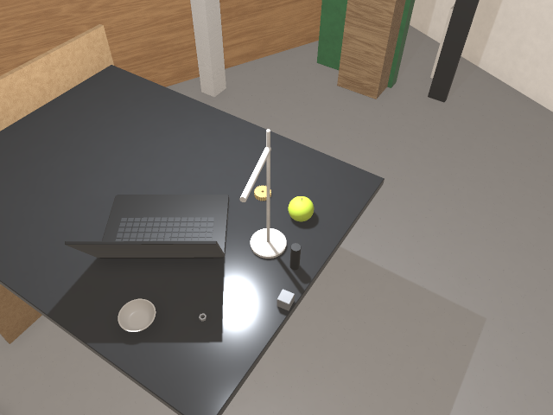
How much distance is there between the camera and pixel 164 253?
3.938ft

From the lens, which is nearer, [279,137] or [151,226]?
[151,226]

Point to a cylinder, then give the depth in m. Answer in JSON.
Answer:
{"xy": [295, 256], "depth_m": 1.207}

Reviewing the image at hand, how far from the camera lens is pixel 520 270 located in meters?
2.39

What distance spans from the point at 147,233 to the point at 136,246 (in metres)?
0.22

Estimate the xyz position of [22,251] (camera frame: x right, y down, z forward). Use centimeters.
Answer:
(-68.8, 11.8, 128.3)

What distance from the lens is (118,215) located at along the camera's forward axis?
135.7cm

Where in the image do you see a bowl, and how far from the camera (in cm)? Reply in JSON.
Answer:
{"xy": [136, 315], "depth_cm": 115.2}

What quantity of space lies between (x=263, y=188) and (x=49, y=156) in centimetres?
71.7

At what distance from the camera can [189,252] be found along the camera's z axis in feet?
3.85

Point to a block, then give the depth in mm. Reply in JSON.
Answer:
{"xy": [285, 299], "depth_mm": 1153}

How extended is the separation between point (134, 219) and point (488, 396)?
160.4cm

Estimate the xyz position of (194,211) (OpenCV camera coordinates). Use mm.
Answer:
(-237, 11, 1372)

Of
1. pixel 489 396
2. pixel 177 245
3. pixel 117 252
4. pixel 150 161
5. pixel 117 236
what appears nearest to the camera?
pixel 177 245

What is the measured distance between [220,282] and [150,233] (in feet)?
0.83

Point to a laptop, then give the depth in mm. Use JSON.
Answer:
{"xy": [162, 226], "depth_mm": 1332}

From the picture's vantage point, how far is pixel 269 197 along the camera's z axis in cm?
116.4

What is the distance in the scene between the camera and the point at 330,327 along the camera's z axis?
2159 millimetres

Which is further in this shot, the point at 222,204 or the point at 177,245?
the point at 222,204

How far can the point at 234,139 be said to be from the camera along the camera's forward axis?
1611mm

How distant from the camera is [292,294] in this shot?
116.3 centimetres
